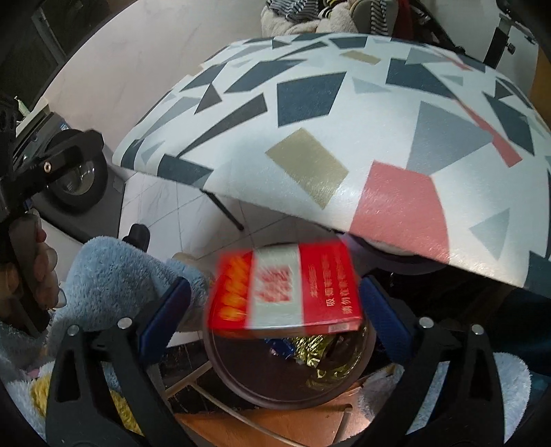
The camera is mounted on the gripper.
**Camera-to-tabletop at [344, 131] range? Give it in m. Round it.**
0.20 metres

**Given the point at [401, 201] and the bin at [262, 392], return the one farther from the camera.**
The bin at [262, 392]

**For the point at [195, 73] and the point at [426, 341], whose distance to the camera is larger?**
The point at [195, 73]

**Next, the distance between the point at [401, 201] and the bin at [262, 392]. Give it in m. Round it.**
0.32 metres

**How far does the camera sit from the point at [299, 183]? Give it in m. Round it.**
0.18 metres

